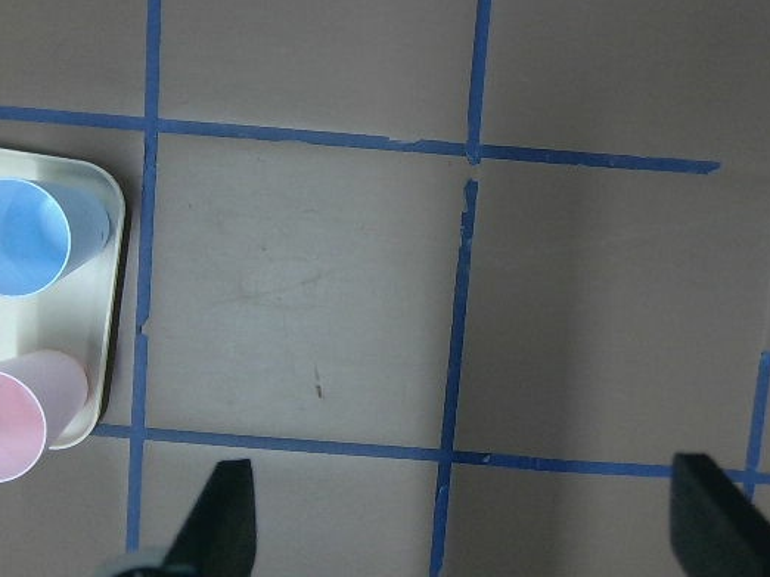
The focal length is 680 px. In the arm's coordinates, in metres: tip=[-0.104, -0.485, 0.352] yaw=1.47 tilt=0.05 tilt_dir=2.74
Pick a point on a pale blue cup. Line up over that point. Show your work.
Pale blue cup: at (22, 233)
Spot straight below the gripper: (419, 268)
Offset right in the image ≈ -0.283 m
Offset up in the image ≈ 0.037 m
Image right, in the arm's axes = (cos(yaw), sin(yaw)) = (cos(1.47), sin(1.47)) = (0.101, 0.995)
Image up, in the arm's axes = (-sin(yaw), cos(yaw)) = (-0.995, 0.101)
Move = offset right × image right + offset up × image up = -0.283 × (0.101, 0.995) + 0.037 × (-0.995, 0.101) = (-0.065, -0.278) m
Goal = tip + move = (-0.104, -0.485) + (-0.065, -0.278) = (-0.169, -0.763) m
Distance to move = √((-0.065)² + (-0.278)²) = 0.285 m
Lined up to begin with (within 0.02 m)? 0.285 ≥ 0.02, so no
